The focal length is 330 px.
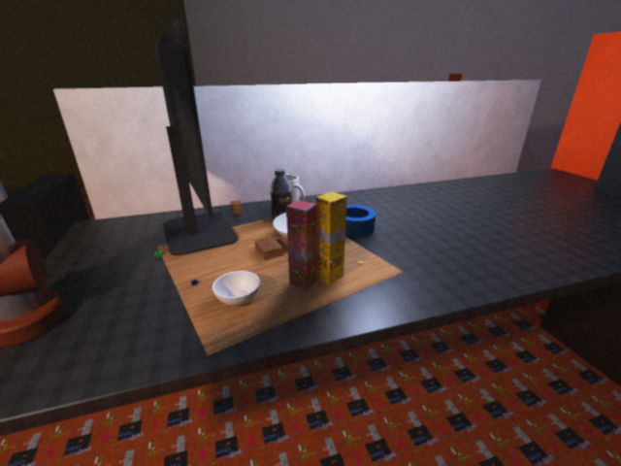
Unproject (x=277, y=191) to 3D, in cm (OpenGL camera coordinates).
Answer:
(-9.4, 11.6, -91.7)

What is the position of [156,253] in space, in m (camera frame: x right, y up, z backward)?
(-0.367, -0.050, -0.778)

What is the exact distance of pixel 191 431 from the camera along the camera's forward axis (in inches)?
42.47

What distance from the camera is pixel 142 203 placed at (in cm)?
119.6

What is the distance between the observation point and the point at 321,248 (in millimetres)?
653

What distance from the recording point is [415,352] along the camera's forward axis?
4.501 ft

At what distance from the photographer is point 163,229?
3.018 ft

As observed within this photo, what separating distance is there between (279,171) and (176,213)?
0.375 metres

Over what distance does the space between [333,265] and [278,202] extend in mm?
338

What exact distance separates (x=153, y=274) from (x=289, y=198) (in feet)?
1.339

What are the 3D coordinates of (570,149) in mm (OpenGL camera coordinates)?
(1101, 356, -1384)

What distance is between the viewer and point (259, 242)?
2.601 ft

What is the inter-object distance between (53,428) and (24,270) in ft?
3.046

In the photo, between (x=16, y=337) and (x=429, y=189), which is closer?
(x=16, y=337)

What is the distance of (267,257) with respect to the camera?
0.762 metres

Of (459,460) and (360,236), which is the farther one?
(459,460)

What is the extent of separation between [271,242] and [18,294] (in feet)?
1.531

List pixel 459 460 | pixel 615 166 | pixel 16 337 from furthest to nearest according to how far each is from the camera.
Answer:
pixel 615 166, pixel 459 460, pixel 16 337

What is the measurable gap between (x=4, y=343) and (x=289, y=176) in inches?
29.70

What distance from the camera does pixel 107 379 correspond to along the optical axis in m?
0.472

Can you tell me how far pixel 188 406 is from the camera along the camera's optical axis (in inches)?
45.68

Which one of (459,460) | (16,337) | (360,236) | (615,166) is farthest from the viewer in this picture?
(615,166)

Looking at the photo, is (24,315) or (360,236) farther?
(360,236)
